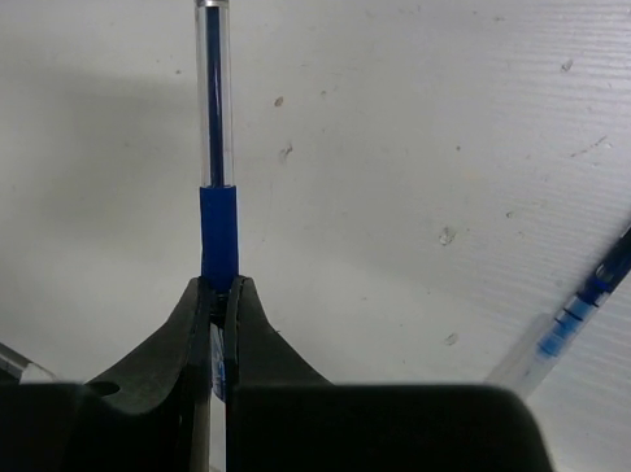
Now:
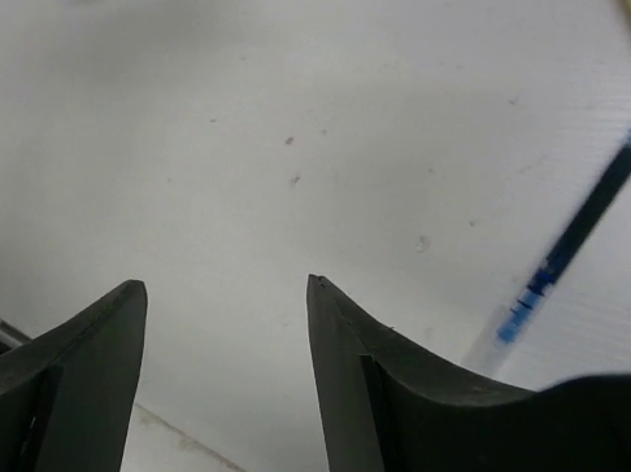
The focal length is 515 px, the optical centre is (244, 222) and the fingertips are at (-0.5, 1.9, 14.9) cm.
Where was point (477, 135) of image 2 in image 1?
[517, 107]
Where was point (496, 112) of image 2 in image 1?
[542, 79]
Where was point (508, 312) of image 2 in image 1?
[552, 322]
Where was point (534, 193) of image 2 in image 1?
[588, 183]
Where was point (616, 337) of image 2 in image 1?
out of view
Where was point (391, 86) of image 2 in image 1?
[409, 38]
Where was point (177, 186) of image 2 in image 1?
[137, 152]
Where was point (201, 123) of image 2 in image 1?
[164, 75]
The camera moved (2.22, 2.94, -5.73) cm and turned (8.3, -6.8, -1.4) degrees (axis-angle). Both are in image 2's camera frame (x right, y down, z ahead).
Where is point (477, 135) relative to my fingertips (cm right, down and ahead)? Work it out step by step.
In image 1: (517, 107)
Lens distortion: small
Without the rotation = (517, 107) rotated by (-8.3, 6.8, 1.4) degrees = (596, 186)
Parallax in x = 596 - 477 = 119 px
Pixels from centre = 596 - 244 = 352 px
Depth = (focal length * move right - pixels from centre * move ahead) / parallax = (515 * 2.22 - 352 * (-5.73)) / 119 = (1143.3 - (-2016.96)) / 119 = 3160.26 / 119 = 26.6 cm
Right of the camera = (x - centre x) * depth / focal length = (477 - 244) * 26.6 / 515 = 12.0 cm
Down from the camera = (y - centre y) * depth / focal length = (135 - 222) * 26.6 / 515 = -4.5 cm
From the fingertips = (right, down, depth) - fingertips = (12.0, -4.5, 26.6) - (-0.5, 1.9, 14.9) = (12.5, -6.4, 11.7) cm
Would the fingertips close on that exact spot? no
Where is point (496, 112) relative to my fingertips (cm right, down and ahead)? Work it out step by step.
In image 1: (542, 79)
Lens distortion: small
Without the rotation = (542, 79) rotated by (-8.3, 6.8, 1.4) degrees = (622, 157)
Parallax in x = 622 - 496 = 126 px
Pixels from centre = 622 - 244 = 378 px
Depth = (focal length * move right - pixels from centre * move ahead) / parallax = (515 * 2.22 - 378 * (-5.73)) / 126 = (1143.3 - (-2165.94)) / 126 = 3309.24 / 126 = 26.3 cm
Right of the camera ≈ 13.0 cm
Down from the camera ≈ -5.7 cm
From the fingertips = (right, down, depth) - fingertips = (13.0, -5.7, 26.3) - (-0.5, 1.9, 14.9) = (13.5, -7.6, 11.4) cm
Would the fingertips close on that exact spot? no
